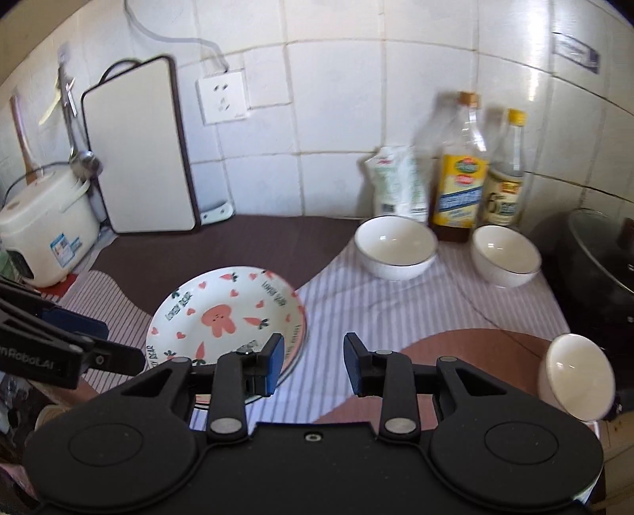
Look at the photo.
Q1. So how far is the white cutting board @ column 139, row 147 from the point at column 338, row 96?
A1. approximately 0.40 meters

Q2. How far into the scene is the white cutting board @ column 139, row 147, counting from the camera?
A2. approximately 0.48 meters

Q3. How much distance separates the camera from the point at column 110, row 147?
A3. approximately 0.48 meters

